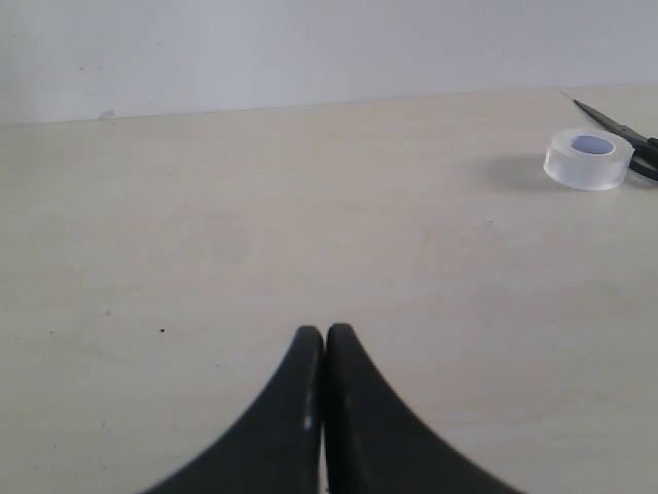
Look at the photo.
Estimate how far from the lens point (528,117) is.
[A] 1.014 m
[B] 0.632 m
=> B
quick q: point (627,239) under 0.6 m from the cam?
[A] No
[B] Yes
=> B
